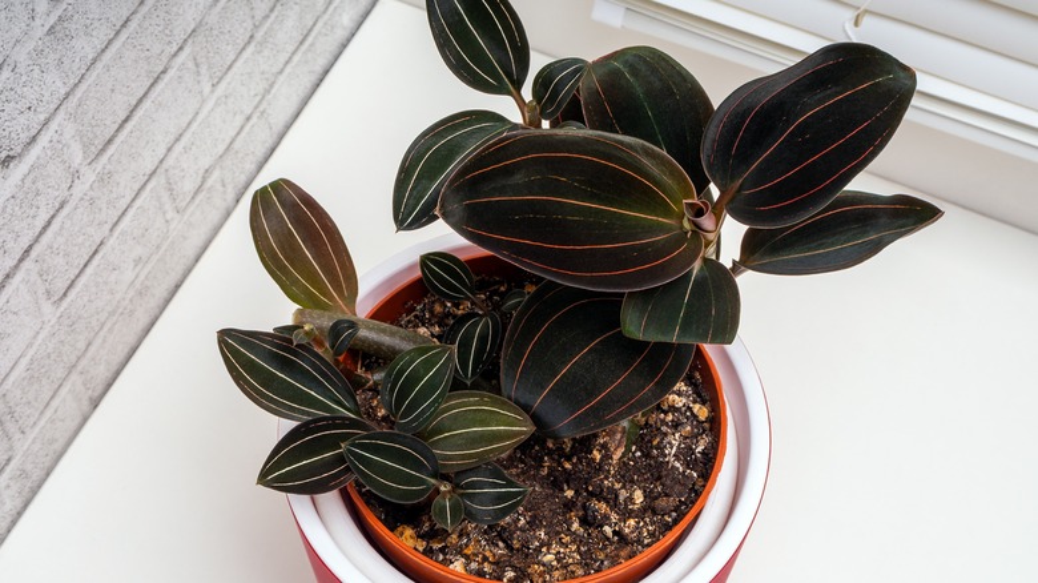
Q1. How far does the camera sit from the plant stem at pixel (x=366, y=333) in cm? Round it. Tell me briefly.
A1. About 50 cm.

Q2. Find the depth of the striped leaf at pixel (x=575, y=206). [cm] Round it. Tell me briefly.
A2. About 42 cm.

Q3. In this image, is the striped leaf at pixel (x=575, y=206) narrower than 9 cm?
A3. yes

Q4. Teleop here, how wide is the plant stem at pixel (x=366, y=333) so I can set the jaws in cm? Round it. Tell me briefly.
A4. Looks like 1 cm.

